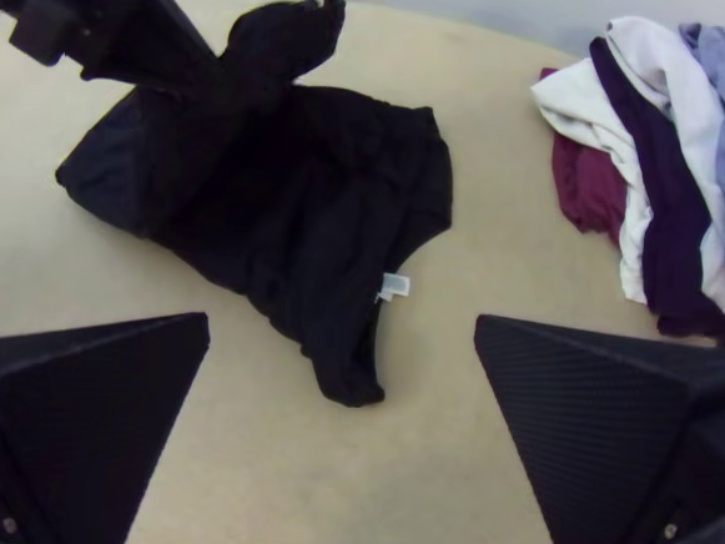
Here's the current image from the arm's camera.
1. Tell me by how much pixel (418, 340) is farther from the camera than pixel (650, 428). (Unit: cm) Leave out the unit.
25.5
2. Which sits in front relative to the camera, pixel (498, 534) or the shirt located at (308, 216)?
pixel (498, 534)
3. Which is closer: pixel (323, 237), pixel (25, 413)?
pixel (25, 413)
4. For this image, is pixel (171, 246) less than 20 centimetres away from the camera?
nope
5. Depth reading at pixel (204, 377)? (Unit: cm) Leave out the unit.
28.5
6. Estimate the distance that separates pixel (498, 534) and the shirt located at (308, 216). (Unit: cm) Leave out the unit.
27.4
7. Compute the norm of the vector from pixel (323, 237) to pixel (418, 340). (Unit: cm) Leave out the unit.
10.1
